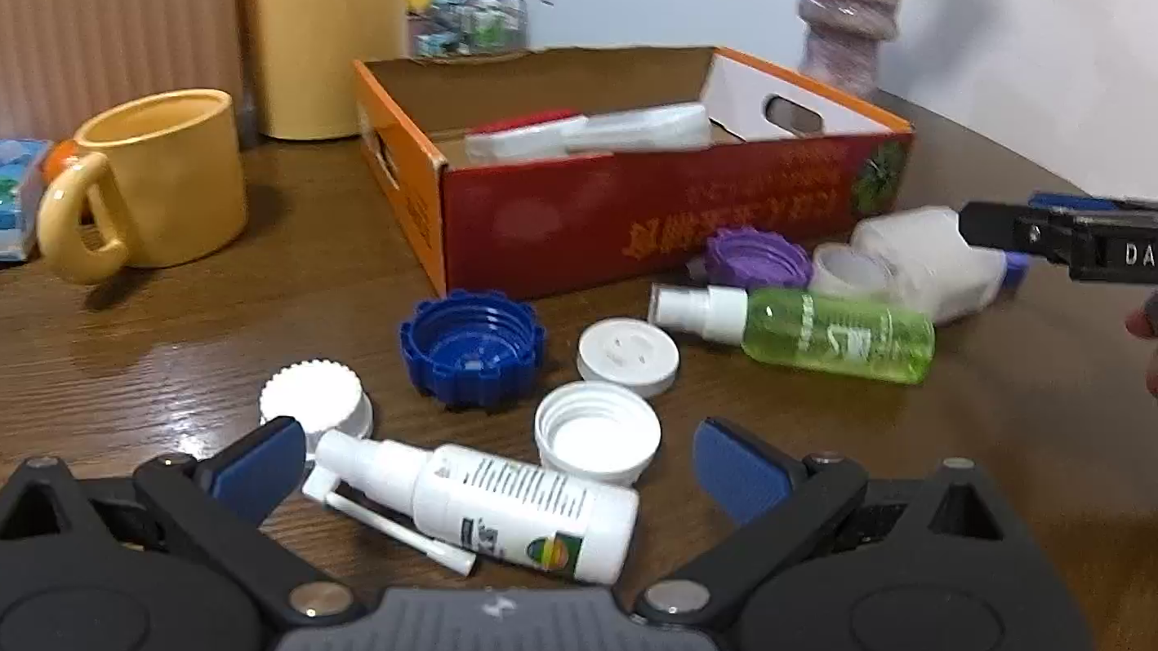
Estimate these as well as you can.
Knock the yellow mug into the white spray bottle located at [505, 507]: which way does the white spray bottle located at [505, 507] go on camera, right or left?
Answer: Right
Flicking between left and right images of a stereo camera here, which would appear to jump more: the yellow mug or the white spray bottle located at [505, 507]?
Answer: The white spray bottle
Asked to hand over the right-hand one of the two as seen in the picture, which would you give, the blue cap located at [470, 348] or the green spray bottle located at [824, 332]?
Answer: The green spray bottle
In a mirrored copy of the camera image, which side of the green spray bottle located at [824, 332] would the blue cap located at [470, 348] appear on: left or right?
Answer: Right
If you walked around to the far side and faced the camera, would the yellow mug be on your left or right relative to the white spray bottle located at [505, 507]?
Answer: Right
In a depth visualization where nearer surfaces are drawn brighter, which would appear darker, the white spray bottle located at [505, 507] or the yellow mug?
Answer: The yellow mug
